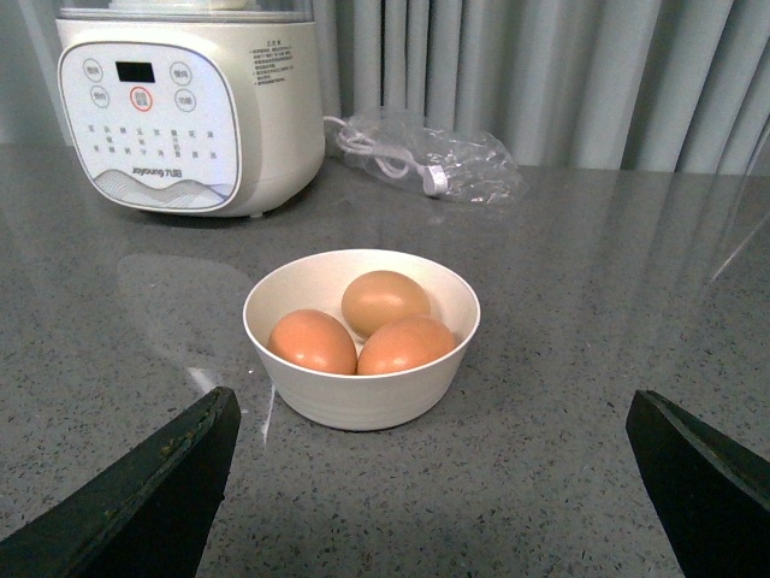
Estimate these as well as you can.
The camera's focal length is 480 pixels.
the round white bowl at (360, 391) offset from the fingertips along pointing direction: 78 mm
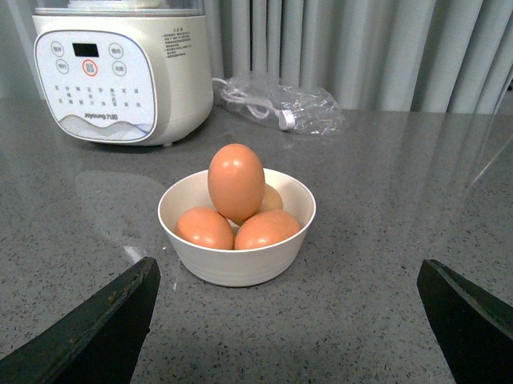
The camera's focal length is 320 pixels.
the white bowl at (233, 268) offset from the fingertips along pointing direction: 80 mm
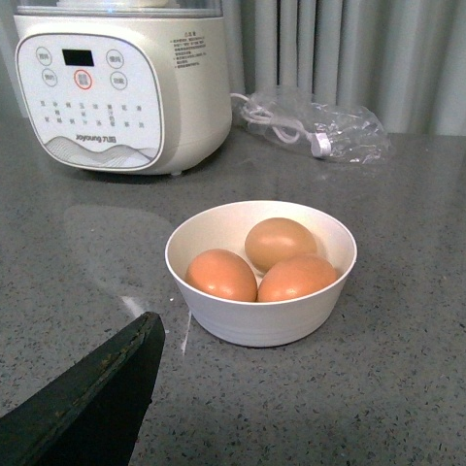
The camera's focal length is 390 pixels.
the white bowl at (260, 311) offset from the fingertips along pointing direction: 76 mm
